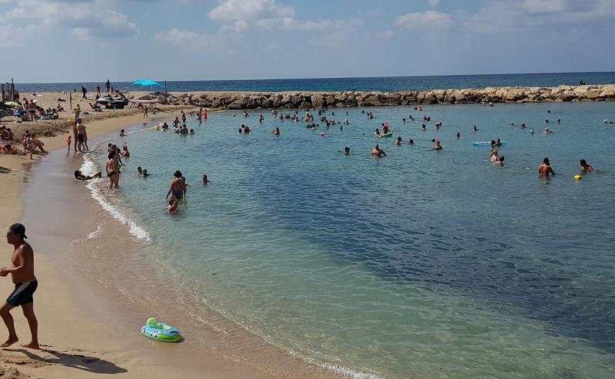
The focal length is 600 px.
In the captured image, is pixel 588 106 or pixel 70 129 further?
pixel 588 106

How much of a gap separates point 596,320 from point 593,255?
403 cm

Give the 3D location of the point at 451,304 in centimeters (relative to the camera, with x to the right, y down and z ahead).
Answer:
(235, 188, 1028)

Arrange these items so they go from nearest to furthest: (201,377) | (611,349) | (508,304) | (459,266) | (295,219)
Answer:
(201,377) < (611,349) < (508,304) < (459,266) < (295,219)

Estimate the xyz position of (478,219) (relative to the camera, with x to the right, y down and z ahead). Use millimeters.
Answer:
(4558, 777, 16756)

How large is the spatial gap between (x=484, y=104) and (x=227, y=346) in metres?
68.8

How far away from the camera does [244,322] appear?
9.25 metres

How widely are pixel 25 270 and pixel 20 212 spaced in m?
9.88

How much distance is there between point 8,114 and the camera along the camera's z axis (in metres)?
39.4

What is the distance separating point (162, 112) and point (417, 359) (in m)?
56.4

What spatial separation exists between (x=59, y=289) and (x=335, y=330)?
4731 millimetres

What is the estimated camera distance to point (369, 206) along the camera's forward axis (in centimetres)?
1832

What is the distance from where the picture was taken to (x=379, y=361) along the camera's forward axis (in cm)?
810

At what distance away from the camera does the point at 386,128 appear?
1520 inches

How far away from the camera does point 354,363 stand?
798 centimetres

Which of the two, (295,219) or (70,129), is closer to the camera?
(295,219)

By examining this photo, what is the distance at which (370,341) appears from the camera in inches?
343

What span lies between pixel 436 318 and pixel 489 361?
1.47 metres

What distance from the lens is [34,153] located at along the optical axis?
27.5 m

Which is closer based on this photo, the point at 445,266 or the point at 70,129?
the point at 445,266

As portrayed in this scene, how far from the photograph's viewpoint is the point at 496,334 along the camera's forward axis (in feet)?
30.1

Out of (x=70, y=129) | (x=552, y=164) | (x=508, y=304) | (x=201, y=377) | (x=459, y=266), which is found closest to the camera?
(x=201, y=377)

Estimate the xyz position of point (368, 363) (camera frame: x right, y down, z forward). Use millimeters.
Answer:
(772, 2240, 8005)
